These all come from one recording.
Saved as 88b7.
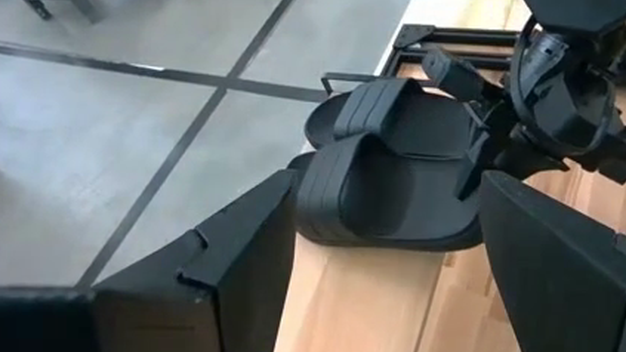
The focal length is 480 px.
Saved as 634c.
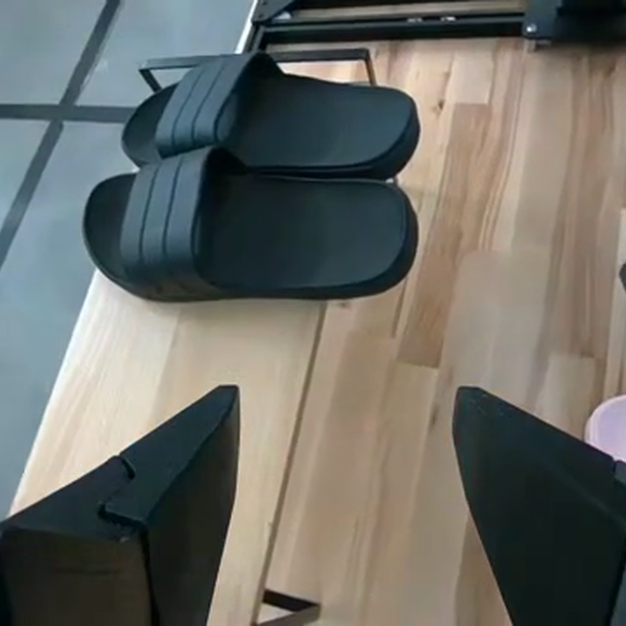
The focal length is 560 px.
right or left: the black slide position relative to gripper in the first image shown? Right.
